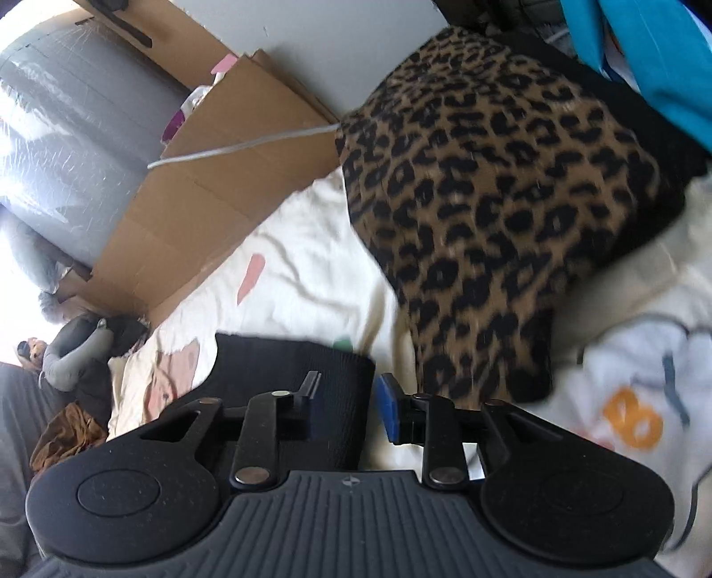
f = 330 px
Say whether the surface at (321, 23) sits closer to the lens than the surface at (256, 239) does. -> Yes.
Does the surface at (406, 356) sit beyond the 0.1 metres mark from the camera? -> Yes.
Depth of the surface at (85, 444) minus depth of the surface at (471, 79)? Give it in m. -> Approx. 0.344 metres.
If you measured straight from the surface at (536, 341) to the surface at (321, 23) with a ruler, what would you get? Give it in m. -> Approx. 0.397 metres.
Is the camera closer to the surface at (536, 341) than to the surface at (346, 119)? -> Yes.
